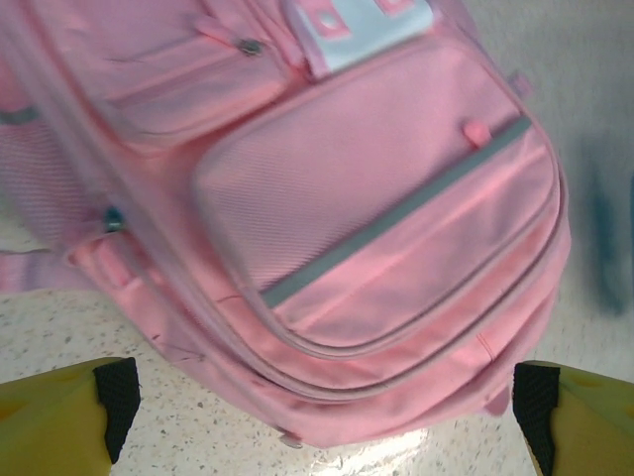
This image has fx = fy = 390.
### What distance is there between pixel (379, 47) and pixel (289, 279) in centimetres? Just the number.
17.5

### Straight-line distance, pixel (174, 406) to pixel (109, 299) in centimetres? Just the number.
8.5

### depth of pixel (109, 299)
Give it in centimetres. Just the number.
26.2

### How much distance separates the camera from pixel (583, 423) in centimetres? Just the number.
6.9

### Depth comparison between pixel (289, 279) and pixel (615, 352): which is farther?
pixel (615, 352)

